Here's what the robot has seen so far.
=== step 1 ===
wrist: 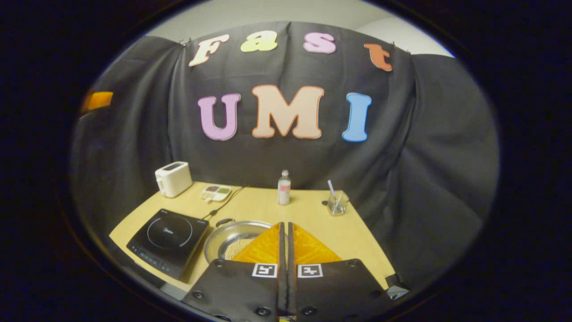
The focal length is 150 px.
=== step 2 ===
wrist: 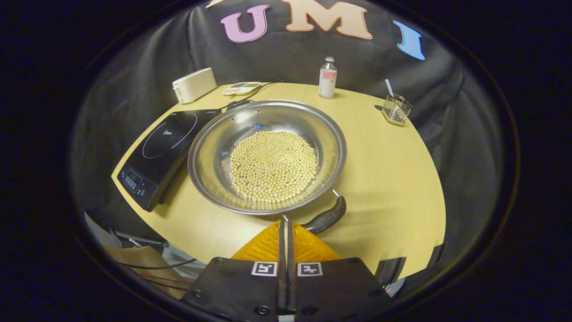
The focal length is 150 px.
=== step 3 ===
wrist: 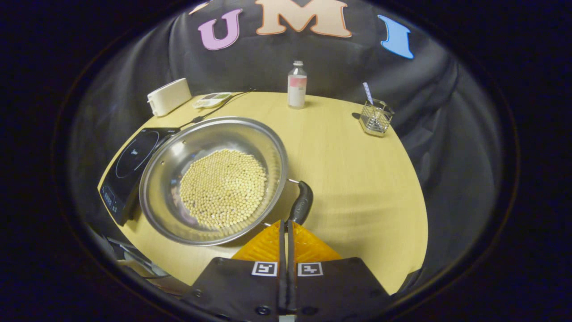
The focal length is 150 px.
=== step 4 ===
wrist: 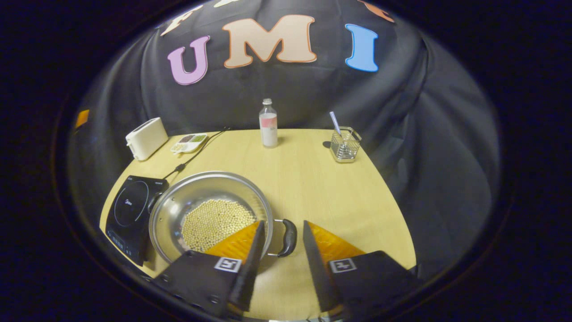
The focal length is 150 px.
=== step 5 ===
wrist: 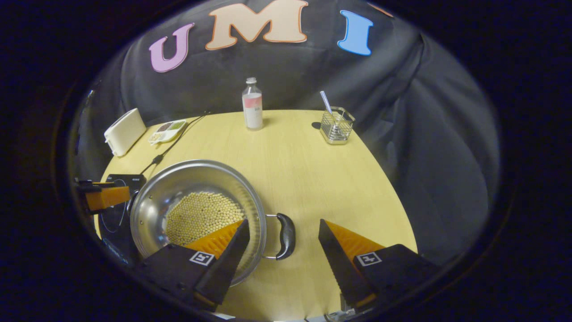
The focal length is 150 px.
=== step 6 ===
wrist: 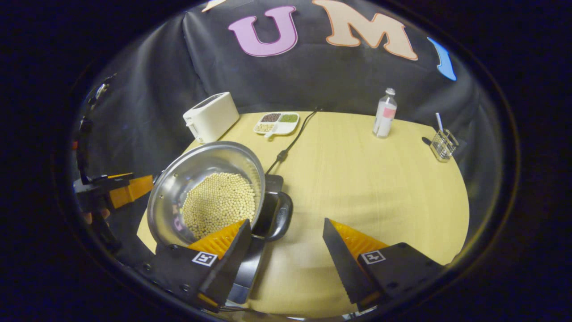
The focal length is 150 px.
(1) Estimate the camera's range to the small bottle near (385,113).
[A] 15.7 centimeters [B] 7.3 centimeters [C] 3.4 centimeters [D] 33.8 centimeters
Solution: [D] 33.8 centimeters
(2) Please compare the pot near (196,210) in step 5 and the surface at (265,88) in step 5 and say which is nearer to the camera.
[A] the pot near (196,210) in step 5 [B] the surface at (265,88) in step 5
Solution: [A] the pot near (196,210) in step 5
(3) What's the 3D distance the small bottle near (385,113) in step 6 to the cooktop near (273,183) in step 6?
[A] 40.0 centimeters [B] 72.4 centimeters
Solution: [A] 40.0 centimeters
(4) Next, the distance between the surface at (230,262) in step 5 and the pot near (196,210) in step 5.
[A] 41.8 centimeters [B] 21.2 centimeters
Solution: [B] 21.2 centimeters
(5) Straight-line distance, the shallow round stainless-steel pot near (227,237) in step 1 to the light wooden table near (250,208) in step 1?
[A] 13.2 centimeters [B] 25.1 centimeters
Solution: [B] 25.1 centimeters
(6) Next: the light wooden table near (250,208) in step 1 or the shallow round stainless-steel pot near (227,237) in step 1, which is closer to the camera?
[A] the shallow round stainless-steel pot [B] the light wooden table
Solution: [A] the shallow round stainless-steel pot
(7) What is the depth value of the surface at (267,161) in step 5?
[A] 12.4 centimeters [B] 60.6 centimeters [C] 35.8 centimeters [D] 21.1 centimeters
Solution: [C] 35.8 centimeters
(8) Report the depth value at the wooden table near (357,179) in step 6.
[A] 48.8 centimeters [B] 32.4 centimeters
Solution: [B] 32.4 centimeters
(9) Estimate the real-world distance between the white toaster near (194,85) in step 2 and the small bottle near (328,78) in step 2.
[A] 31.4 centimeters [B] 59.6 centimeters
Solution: [B] 59.6 centimeters
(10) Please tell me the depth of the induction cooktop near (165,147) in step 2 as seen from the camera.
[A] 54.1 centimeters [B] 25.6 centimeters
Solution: [B] 25.6 centimeters
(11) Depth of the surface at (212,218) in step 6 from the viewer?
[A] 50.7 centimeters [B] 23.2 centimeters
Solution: [B] 23.2 centimeters
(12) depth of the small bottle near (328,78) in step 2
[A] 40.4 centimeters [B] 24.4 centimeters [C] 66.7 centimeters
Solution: [A] 40.4 centimeters
